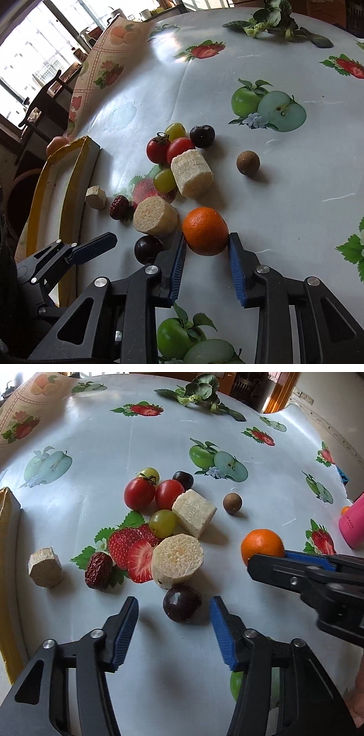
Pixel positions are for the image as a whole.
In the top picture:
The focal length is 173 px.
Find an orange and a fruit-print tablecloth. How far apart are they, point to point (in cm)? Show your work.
Orange: at (205, 231), depth ≈ 10.6 cm
Fruit-print tablecloth: at (313, 174), depth ≈ 13.5 cm
Gap across the image ≈ 10.7 cm
Depth gap = 13.5 - 10.6 = 2.9 cm
Total distance = sqrt(gap across the image^2 + depth gap^2) = sqrt(10.7^2 + 2.9^2) = 11.1 cm
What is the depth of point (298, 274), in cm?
10.9
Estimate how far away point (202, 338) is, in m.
0.108
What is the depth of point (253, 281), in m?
0.071
